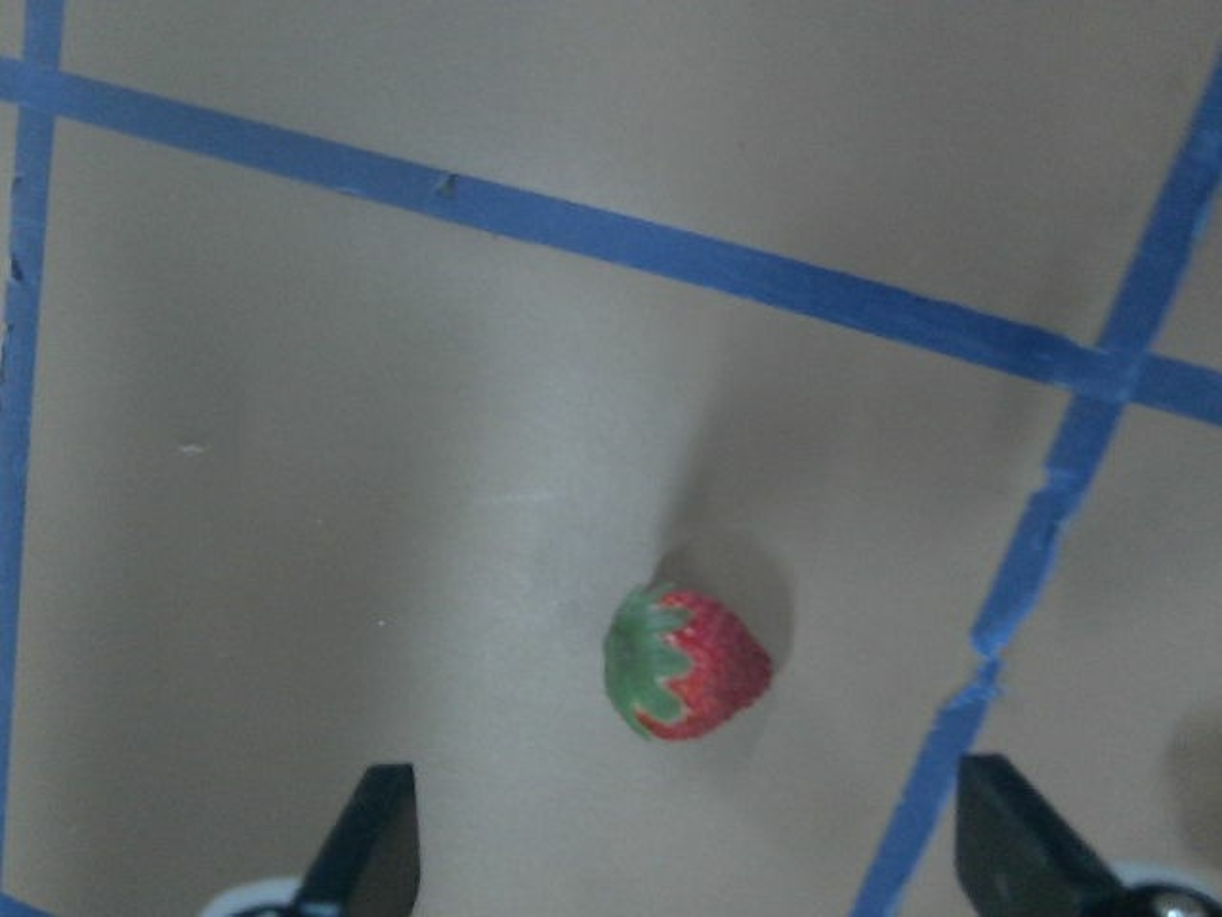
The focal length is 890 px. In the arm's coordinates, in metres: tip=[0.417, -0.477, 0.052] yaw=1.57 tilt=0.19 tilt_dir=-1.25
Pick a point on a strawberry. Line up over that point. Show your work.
Strawberry: at (684, 663)
Spot straight below the gripper: (689, 744)
Gap right in the picture ≈ -0.001 m
Gap up in the picture ≈ 0.017 m
Picture right, in the arm's axes = (cos(yaw), sin(yaw)) = (cos(1.57), sin(1.57)) = (0.001, 1.000)
Picture up, in the arm's axes = (-sin(yaw), cos(yaw)) = (-1.000, 0.001)
Move = gap right × picture right + gap up × picture up = -0.001 × (0.001, 1.000) + 0.017 × (-1.000, 0.001) = (-0.017, -0.001) m
Goal = tip + move = (0.417, -0.477) + (-0.017, -0.001) = (0.400, -0.478) m
Length of the move = √((-0.017)² + (-0.001)²) = 0.017 m
Lined up before the move (within 0.02 m)? 0.017 < 0.02, so yes
